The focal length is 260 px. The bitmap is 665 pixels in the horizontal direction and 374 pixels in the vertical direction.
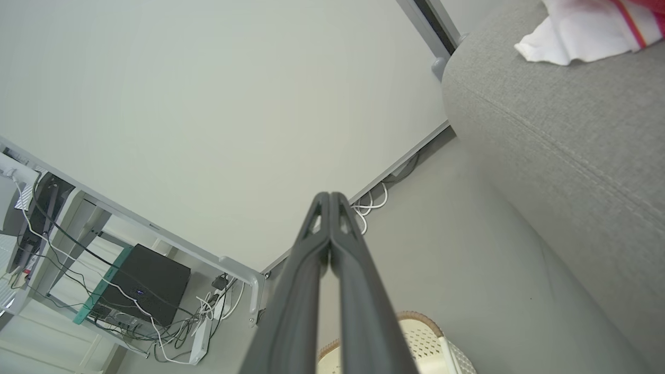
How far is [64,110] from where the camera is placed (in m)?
0.633

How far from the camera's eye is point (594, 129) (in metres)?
0.179

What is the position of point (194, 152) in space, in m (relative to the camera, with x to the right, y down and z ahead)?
(-0.396, -0.097, 0.732)

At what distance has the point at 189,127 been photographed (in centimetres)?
69.1

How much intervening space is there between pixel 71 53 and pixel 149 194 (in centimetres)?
40.6

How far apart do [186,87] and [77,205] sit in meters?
0.718

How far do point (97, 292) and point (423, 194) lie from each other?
1965 millimetres

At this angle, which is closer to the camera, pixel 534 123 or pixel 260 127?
pixel 534 123

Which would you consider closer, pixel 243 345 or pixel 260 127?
pixel 260 127

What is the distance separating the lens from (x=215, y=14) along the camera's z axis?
558 millimetres

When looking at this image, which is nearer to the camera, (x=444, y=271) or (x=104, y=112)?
(x=444, y=271)

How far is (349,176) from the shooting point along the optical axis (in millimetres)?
823

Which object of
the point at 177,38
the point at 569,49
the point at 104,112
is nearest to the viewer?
the point at 569,49

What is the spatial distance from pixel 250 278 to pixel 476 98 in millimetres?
976

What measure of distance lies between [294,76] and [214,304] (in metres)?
1.214

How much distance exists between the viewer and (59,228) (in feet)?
3.025

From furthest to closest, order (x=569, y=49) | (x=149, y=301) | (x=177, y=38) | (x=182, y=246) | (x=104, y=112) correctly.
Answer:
(x=149, y=301), (x=182, y=246), (x=104, y=112), (x=177, y=38), (x=569, y=49)

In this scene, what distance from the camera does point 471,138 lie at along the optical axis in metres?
0.362

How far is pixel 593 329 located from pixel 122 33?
103.9 cm

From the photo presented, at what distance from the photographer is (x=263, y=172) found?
78.9 cm

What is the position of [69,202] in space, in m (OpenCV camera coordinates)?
(-0.894, 0.051, 0.836)

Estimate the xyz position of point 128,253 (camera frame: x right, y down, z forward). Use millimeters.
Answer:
(-1528, 498, 1882)

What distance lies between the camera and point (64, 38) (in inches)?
21.56
